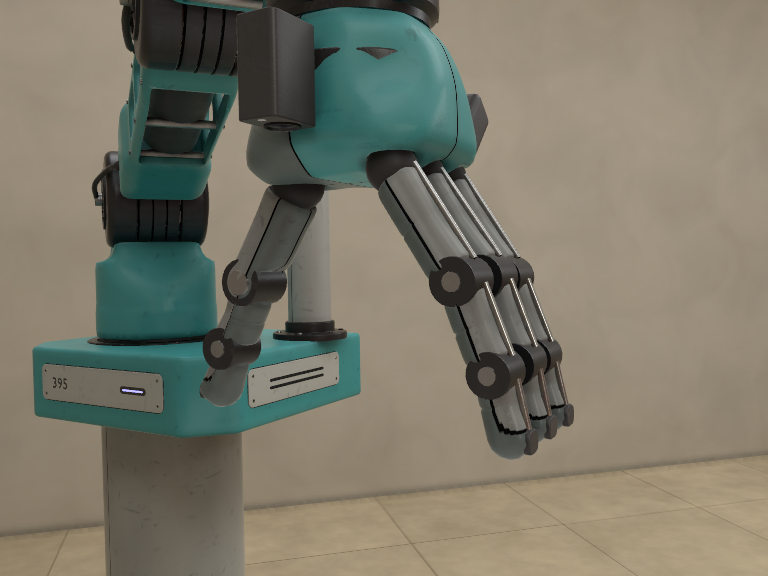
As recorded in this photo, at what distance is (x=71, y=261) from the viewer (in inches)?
104.69

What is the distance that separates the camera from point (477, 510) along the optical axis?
2814mm

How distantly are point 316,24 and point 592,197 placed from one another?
3.183m

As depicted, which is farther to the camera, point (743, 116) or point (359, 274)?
point (743, 116)

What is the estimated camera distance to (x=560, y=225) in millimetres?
3193

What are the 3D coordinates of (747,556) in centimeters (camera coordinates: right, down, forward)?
(120.6, 89.1, 233.7)

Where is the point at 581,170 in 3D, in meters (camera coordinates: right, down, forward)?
(0.900, -0.536, 3.213)

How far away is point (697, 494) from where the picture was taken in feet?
9.707

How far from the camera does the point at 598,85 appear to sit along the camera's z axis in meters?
3.223

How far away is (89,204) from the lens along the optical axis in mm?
2670

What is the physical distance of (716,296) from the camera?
11.237 feet

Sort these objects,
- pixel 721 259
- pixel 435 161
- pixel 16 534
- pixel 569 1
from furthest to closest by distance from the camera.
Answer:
1. pixel 721 259
2. pixel 569 1
3. pixel 16 534
4. pixel 435 161

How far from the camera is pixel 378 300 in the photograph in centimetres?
297.9

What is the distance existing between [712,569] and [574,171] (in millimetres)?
1728

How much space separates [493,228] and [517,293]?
0.105 ft

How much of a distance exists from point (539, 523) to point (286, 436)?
1052 millimetres

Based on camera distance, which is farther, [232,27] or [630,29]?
[630,29]

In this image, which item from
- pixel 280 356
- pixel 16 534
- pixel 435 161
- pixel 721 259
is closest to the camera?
pixel 435 161

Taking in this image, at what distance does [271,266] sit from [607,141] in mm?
3237

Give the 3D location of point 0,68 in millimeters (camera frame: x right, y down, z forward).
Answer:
(-1402, -803, 2577)

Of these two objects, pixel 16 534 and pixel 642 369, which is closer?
pixel 16 534

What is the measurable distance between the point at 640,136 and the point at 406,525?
6.724ft

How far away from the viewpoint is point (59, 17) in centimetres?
262.4
